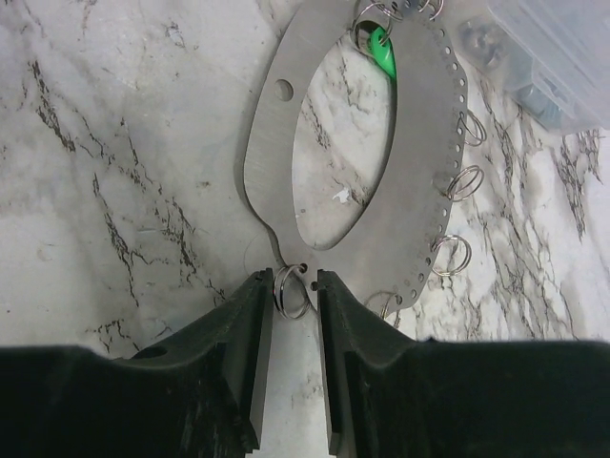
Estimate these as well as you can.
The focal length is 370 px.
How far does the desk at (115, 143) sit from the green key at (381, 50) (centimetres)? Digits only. 13.1
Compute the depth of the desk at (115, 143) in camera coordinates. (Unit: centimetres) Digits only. 13.1
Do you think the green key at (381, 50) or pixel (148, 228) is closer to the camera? pixel (148, 228)
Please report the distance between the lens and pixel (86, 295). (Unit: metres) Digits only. 0.125
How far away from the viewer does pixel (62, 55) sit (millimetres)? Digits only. 125
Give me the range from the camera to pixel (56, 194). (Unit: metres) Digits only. 0.122
